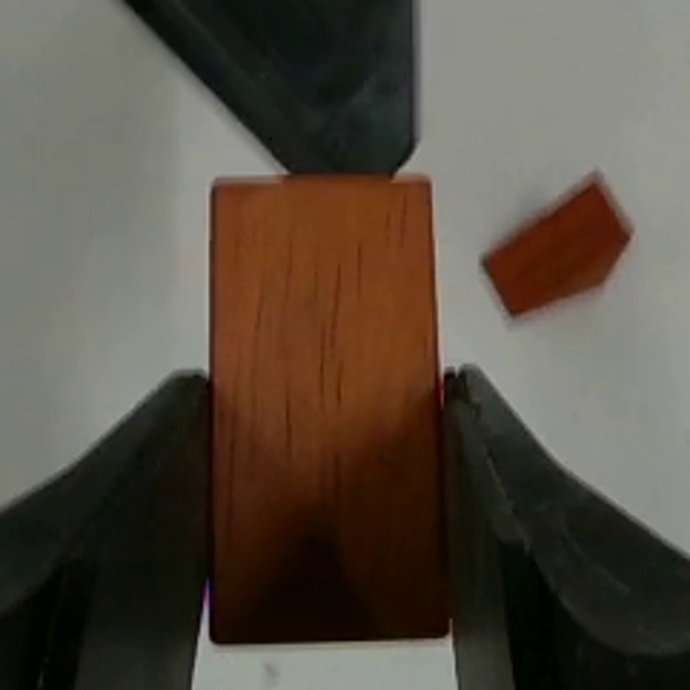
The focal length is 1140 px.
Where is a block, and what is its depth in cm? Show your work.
Pixel: (327, 542)
Opposite edges: (326, 178), (330, 639)
Size in the image = √((330 - 326)² + (639 - 178)²) = 461 px
Actual size ≈ 5.8 cm
Depth = focal length × actual size / size in the image = 1140 × 5.8 / 461 = 14.3 cm
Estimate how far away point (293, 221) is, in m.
0.15
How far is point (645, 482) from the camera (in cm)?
40.4
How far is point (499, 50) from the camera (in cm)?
49.8
